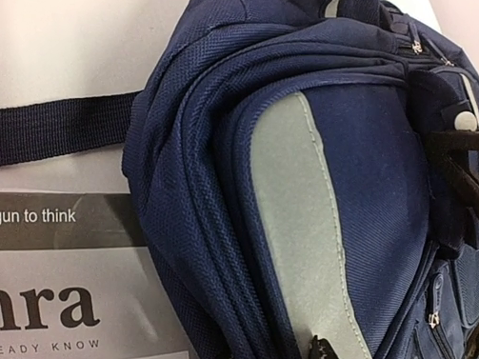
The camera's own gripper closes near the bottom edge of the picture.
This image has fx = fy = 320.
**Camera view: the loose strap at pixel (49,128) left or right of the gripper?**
Looks like left.

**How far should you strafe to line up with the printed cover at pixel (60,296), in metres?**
For the printed cover at pixel (60,296): 0.070 m left.

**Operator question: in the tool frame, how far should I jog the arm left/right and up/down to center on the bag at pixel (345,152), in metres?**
The in-plane displacement from the gripper axis to the bag at pixel (345,152) amounts to 0.022 m right and 0.051 m up.

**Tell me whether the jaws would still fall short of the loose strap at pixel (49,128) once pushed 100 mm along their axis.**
Nope

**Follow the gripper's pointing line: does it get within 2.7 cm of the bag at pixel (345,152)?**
Nope

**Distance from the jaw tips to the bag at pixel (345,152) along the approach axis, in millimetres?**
Roughly 40 mm.

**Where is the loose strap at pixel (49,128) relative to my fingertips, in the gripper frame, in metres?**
The hand-frame displacement from the fingertips to the loose strap at pixel (49,128) is 0.100 m left, 0.060 m up and 0.051 m forward.

